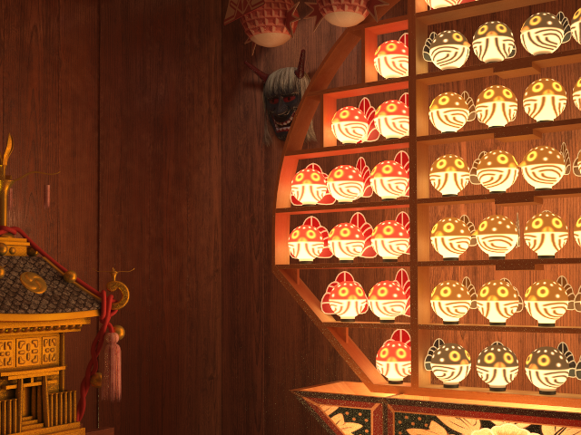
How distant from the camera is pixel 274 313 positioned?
389 centimetres

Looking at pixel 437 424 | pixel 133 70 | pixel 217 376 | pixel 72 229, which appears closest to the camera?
pixel 437 424

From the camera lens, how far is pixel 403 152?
2986 millimetres

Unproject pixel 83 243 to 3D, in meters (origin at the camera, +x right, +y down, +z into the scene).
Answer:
(-0.86, 0.11, 3.38)

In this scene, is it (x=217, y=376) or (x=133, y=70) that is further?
(x=217, y=376)

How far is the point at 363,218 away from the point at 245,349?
123cm

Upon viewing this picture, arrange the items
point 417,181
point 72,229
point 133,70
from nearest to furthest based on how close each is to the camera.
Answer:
point 417,181 → point 72,229 → point 133,70

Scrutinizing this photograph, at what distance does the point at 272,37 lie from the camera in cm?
293

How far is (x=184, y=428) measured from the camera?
12.5 ft

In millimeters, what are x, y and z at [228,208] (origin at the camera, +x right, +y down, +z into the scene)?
(-315, -42, 4105)

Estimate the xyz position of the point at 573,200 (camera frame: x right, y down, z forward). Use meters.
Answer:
(1.11, -0.07, 3.11)

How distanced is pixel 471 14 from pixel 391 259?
0.91 m

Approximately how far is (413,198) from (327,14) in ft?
2.29

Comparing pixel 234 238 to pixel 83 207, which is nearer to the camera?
pixel 83 207

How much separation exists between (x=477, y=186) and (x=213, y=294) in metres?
1.46

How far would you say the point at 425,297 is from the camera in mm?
2828

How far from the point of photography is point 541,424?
2.38m

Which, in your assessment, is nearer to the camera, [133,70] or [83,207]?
[83,207]

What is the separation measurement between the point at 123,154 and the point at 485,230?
5.60 feet

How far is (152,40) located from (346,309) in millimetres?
1656

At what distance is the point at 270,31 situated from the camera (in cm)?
291

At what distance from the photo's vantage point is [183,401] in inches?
150

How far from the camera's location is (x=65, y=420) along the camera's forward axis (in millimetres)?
2654
